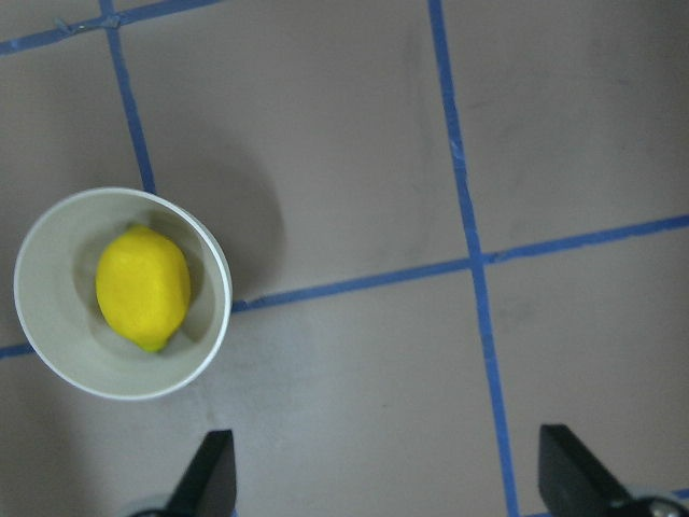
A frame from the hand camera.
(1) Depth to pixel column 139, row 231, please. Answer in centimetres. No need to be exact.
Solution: 37
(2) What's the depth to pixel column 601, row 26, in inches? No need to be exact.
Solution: 14
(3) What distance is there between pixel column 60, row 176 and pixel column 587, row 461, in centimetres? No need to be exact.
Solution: 42
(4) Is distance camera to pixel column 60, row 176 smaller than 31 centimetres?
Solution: No.
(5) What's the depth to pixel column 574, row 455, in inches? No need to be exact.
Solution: 5
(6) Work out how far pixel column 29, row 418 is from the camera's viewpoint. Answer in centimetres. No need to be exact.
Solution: 44
